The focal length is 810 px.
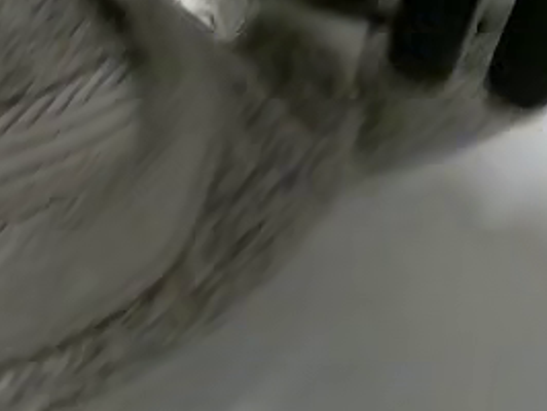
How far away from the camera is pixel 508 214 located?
0.230m

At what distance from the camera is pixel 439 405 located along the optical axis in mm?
186

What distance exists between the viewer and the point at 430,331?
0.200 metres

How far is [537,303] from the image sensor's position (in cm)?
20.9

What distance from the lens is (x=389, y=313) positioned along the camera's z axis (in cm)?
20.2

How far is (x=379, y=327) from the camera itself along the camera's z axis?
199 mm

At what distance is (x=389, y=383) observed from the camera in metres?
0.189

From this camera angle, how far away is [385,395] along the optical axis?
0.614ft
